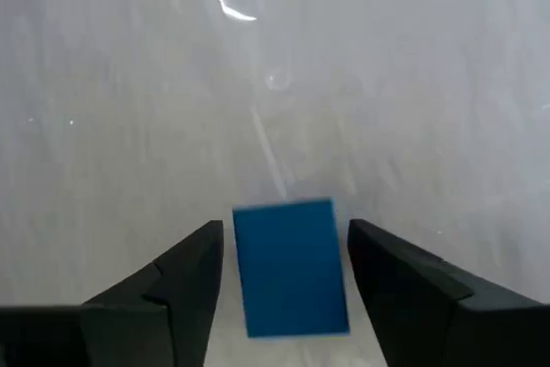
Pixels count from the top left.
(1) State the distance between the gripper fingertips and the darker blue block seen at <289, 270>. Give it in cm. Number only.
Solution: 2.1
